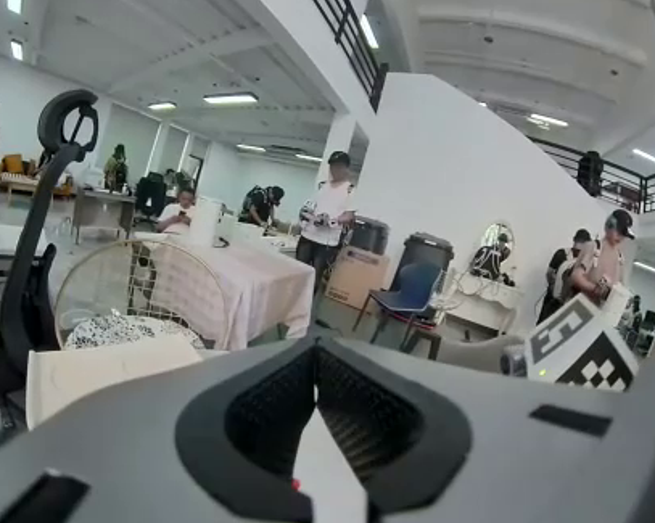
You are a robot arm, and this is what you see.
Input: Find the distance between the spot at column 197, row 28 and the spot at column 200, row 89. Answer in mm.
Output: About 1943 mm apart.
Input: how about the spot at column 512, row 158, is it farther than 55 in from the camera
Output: Yes
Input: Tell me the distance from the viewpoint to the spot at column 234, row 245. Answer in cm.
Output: The depth is 139.4 cm.
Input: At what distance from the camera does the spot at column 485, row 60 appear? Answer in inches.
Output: 173.1 in, roughly.
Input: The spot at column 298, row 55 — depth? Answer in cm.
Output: It's about 171.6 cm away.
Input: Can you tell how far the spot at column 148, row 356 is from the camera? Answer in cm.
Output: That's 31.1 cm.
